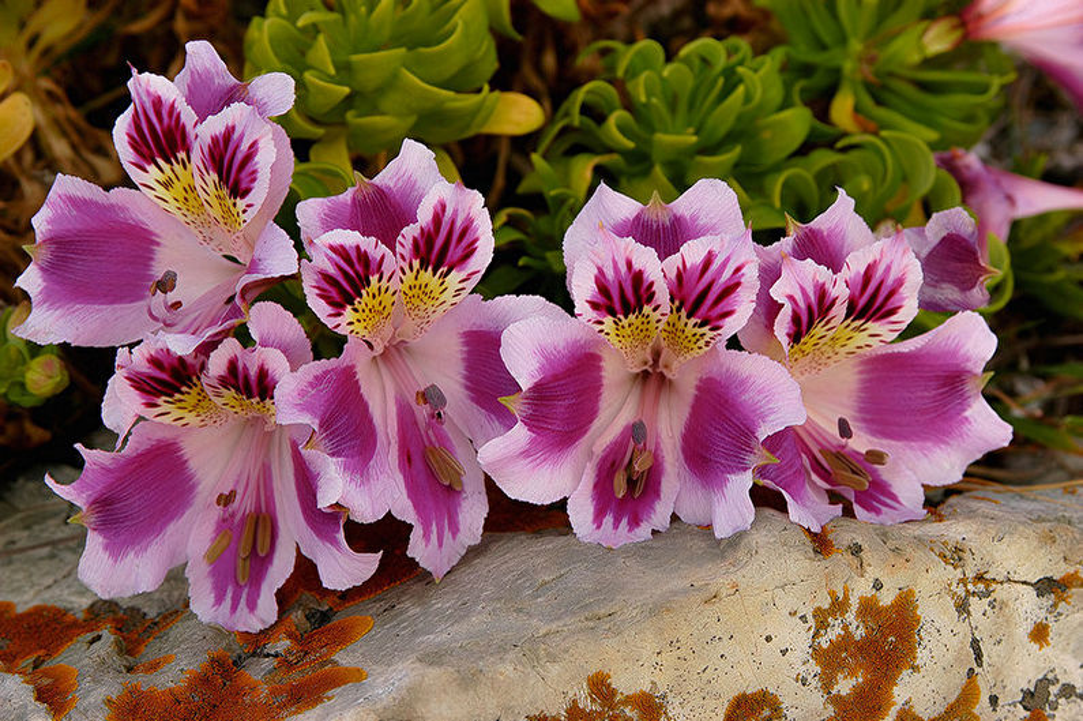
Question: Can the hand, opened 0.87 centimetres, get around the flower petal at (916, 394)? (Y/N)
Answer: N

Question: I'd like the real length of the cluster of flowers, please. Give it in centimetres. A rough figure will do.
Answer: ~13 centimetres

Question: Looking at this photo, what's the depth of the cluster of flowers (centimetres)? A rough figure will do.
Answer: ~21 centimetres

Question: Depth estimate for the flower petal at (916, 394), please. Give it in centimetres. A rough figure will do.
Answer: ~21 centimetres

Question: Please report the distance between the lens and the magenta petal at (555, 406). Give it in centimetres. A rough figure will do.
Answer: ~20 centimetres

